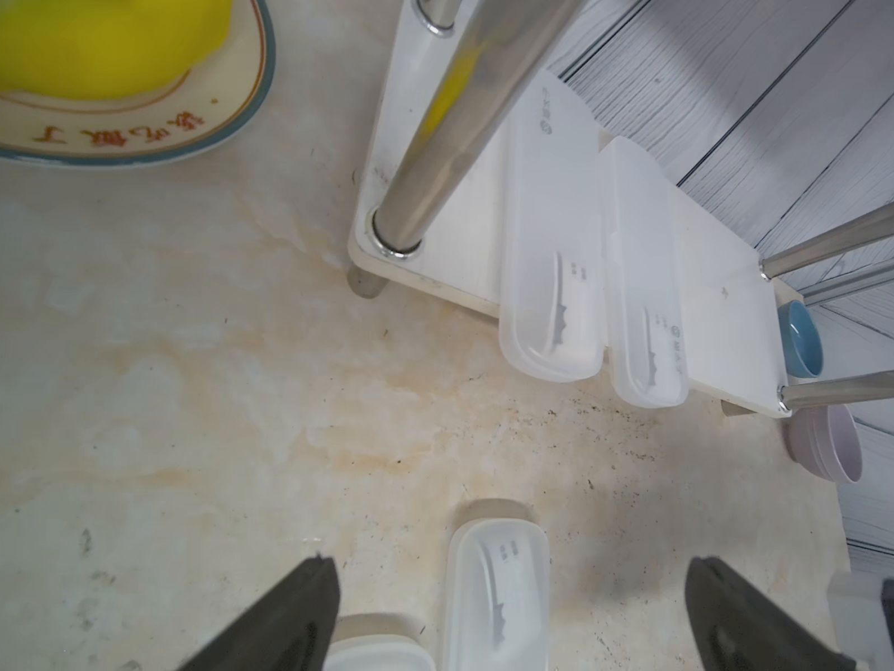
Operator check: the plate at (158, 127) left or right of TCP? I'm going with left.
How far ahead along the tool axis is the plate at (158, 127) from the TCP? Roughly 6.4 in ahead of the tips.
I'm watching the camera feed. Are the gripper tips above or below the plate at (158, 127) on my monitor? In the image, the gripper tips are below the plate at (158, 127).
